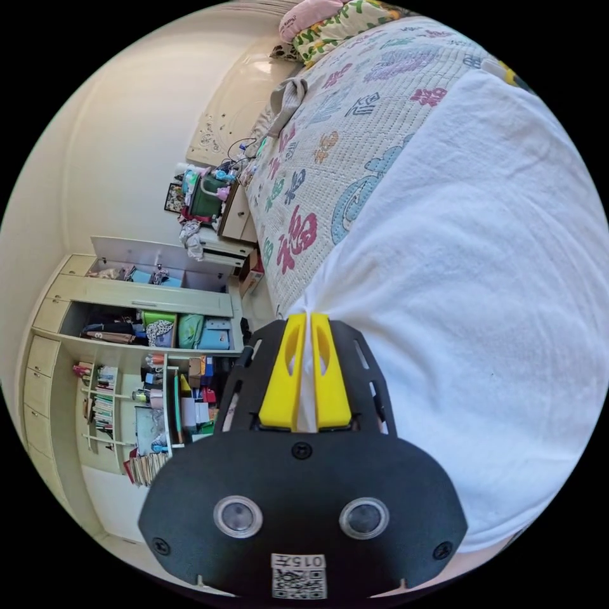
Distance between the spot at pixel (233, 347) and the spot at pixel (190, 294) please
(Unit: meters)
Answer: 0.93m
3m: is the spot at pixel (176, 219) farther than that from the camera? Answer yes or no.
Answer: no
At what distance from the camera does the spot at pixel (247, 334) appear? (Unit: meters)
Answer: 2.08m
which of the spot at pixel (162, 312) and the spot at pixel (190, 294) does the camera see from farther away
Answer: the spot at pixel (190, 294)
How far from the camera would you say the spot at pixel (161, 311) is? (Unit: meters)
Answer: 1.74m
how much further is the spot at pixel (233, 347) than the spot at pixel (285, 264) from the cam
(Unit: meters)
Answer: 1.73m
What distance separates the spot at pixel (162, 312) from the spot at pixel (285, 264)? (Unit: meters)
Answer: 2.23m
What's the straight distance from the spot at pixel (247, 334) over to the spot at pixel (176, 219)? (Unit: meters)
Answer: 1.77m
